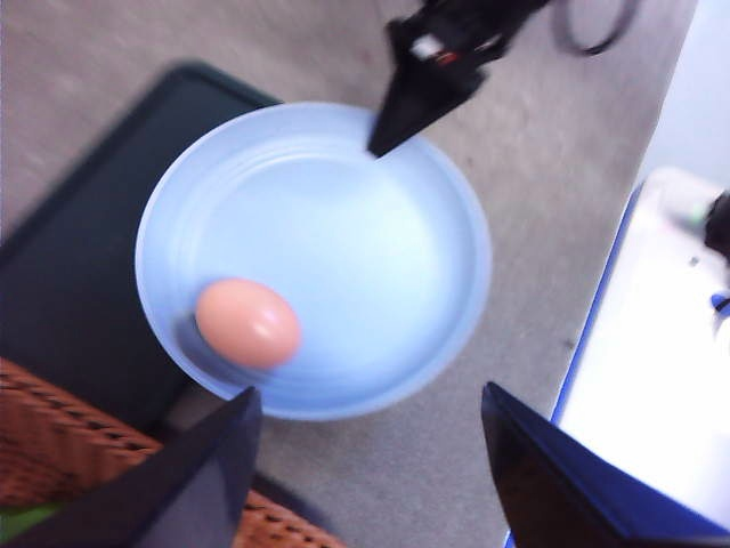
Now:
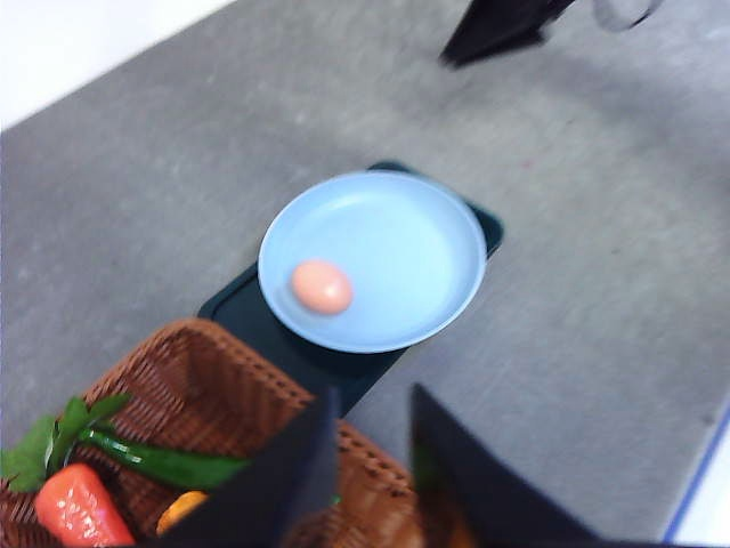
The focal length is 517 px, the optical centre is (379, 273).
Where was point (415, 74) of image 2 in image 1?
out of view
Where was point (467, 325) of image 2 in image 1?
hidden
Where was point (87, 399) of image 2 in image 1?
out of view
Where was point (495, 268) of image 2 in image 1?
hidden
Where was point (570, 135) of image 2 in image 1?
hidden
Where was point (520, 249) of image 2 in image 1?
hidden
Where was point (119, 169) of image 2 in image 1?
out of view
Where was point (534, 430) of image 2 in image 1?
hidden
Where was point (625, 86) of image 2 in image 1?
out of view
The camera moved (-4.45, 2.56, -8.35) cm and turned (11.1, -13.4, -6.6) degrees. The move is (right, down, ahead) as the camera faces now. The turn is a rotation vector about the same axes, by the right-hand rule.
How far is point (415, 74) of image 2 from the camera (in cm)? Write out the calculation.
Match in image 1: out of view, so can't triangulate
Depth ≈ 67.3 cm
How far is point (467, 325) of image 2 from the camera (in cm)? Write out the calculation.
Match in image 1: hidden, so can't triangulate
Depth ≈ 45.4 cm
